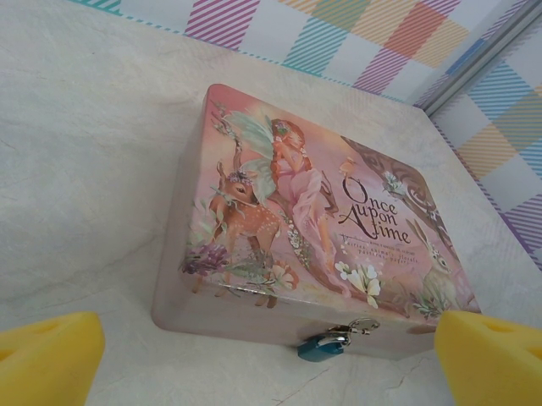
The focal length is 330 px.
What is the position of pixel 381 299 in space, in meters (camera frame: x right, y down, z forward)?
(0.076, 0.063, 0.219)

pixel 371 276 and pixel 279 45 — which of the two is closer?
pixel 371 276

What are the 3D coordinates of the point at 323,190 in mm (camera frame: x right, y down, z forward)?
(44, -10, 255)

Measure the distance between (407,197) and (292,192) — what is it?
137 millimetres

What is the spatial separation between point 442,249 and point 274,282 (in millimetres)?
182

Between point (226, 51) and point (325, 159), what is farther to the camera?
point (226, 51)

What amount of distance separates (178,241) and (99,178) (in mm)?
117

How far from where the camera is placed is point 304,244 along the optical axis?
0.701 feet

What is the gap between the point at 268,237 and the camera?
20.1cm

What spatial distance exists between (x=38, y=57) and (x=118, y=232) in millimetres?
198

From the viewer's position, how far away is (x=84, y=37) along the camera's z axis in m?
0.354

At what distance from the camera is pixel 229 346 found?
0.788 ft

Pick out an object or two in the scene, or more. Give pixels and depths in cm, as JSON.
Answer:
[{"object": "pink tin", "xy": [287, 211], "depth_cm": 22.3}]

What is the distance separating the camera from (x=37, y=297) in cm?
20.1

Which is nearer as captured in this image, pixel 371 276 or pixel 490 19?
pixel 371 276

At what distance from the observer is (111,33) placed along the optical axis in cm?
37.9

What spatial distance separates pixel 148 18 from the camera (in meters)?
0.439

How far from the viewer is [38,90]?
28.7cm
